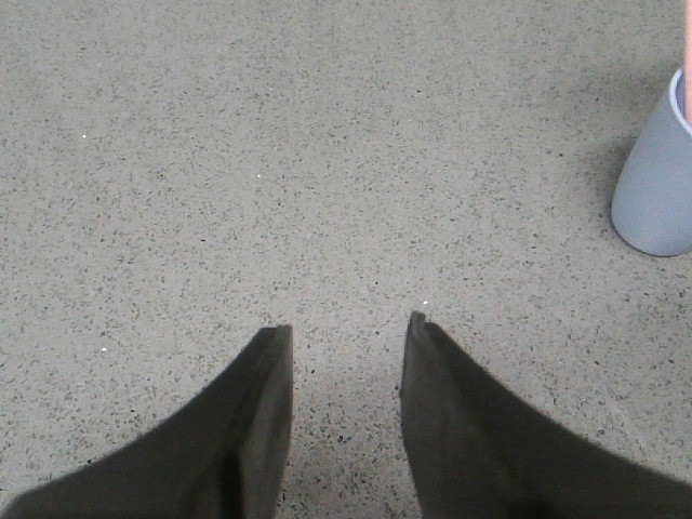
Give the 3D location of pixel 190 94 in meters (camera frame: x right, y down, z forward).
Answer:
(-0.120, -0.108, 0.410)

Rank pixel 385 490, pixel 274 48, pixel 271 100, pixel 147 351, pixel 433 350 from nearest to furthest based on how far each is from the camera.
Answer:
1. pixel 433 350
2. pixel 385 490
3. pixel 147 351
4. pixel 271 100
5. pixel 274 48

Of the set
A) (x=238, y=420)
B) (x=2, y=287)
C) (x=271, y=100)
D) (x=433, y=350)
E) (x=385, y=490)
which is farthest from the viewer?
(x=271, y=100)

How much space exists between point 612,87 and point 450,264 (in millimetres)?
204

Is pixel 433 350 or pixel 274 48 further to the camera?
pixel 274 48

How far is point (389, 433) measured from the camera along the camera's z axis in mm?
283

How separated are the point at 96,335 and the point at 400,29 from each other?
12.86 inches

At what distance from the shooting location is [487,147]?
38.0cm

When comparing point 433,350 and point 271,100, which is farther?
point 271,100

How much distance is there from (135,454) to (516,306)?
28.2cm

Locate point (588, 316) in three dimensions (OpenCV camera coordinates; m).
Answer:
(0.143, 0.048, 0.315)

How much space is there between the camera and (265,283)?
32.8 centimetres

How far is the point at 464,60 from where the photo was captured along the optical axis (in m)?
0.425

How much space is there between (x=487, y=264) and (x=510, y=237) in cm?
2.6

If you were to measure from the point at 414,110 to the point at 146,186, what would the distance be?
0.201 metres

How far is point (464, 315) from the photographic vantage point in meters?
0.316

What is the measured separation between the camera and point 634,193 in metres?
0.306

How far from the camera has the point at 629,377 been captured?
0.972ft

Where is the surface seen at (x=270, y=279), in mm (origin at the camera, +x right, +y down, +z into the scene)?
(-47, 27, 330)

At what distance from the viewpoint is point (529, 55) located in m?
0.426

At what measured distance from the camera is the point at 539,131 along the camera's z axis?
38.7cm

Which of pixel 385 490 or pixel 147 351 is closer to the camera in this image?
pixel 385 490

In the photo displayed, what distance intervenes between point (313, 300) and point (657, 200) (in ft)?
0.659
